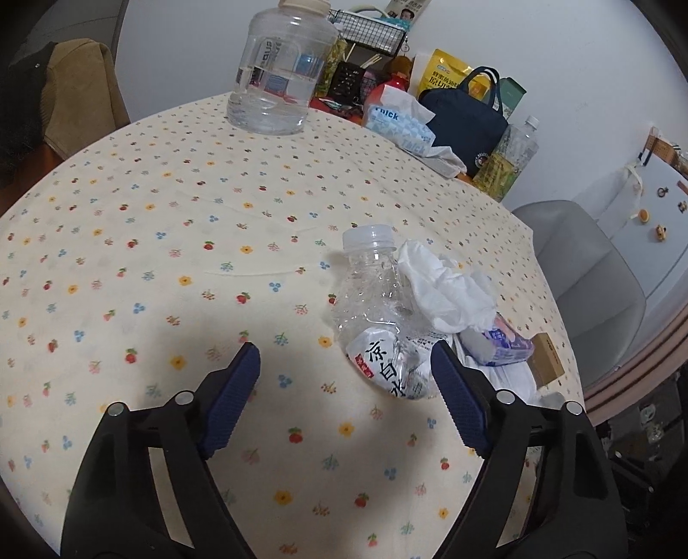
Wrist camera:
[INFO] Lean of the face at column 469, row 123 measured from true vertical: 7 degrees
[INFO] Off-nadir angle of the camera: 46 degrees
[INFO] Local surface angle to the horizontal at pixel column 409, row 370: 22 degrees
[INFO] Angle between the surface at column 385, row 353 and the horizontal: 44 degrees
